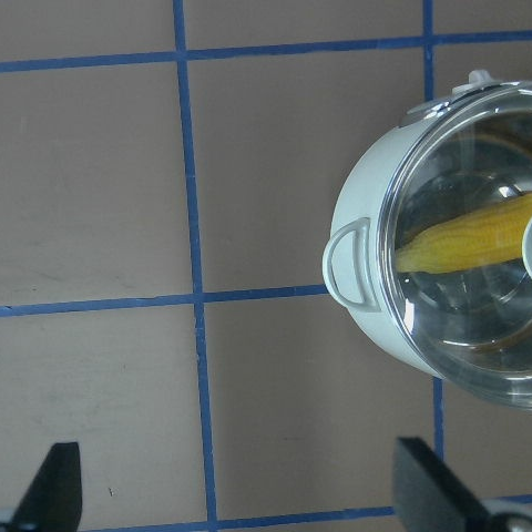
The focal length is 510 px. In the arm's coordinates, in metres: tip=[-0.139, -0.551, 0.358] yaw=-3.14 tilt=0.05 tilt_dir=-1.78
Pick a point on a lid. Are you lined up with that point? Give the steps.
Lid: pixel (463, 296)
Going straight down, the gripper lands at: (201, 305)
Gap right in the picture ~ 0.239 m
Gap up in the picture ~ 0.012 m
Picture right, in the arm's axes = (cos(yaw), sin(yaw)) = (cos(-3.14), sin(-3.14)) = (-1.000, -0.002)
Picture up, in the arm's axes = (-sin(yaw), cos(yaw)) = (0.002, -1.000)
Move = gap right * picture right + gap up * picture up = 0.239 * (-1.000, -0.002) + 0.012 * (0.002, -1.000) = (-0.239, -0.012) m
Target = tip + move = (-0.139, -0.551) + (-0.239, -0.012) = (-0.378, -0.563) m
Distance to move = sqrt((-0.239)**2 + (-0.012)**2) = 0.239 m
Lined up (within 0.02 m)? 0.239 >= 0.02, so no
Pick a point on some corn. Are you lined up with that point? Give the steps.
Corn: pixel (483, 237)
Going straight down, the gripper lands at: (201, 305)
Gap right in the picture ~ 0.229 m
Gap up in the picture ~ 0.065 m
Picture right, in the arm's axes = (cos(yaw), sin(yaw)) = (cos(-3.14), sin(-3.14)) = (-1.000, -0.002)
Picture up, in the arm's axes = (-sin(yaw), cos(yaw)) = (0.002, -1.000)
Move = gap right * picture right + gap up * picture up = 0.229 * (-1.000, -0.002) + 0.065 * (0.002, -1.000) = (-0.229, -0.065) m
Target = tip + move = (-0.139, -0.551) + (-0.229, -0.065) = (-0.368, -0.616) m
Distance to move = sqrt((-0.229)**2 + (-0.065)**2) = 0.238 m
Lined up (within 0.02 m)? 0.238 >= 0.02, so no
